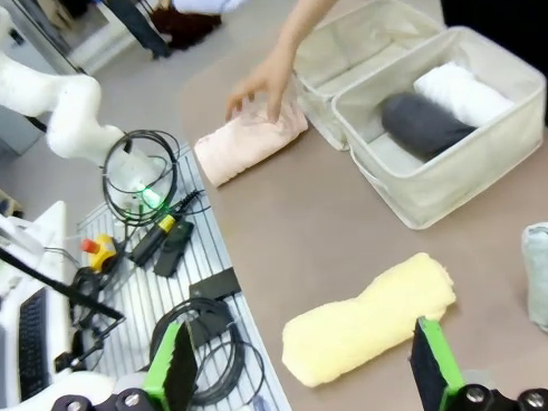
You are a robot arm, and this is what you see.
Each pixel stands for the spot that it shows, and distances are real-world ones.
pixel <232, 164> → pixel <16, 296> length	939mm.
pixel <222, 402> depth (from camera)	728mm.
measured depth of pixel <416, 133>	605mm.
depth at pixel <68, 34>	3786mm.
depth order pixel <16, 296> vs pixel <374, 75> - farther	Pixel <16, 296>.
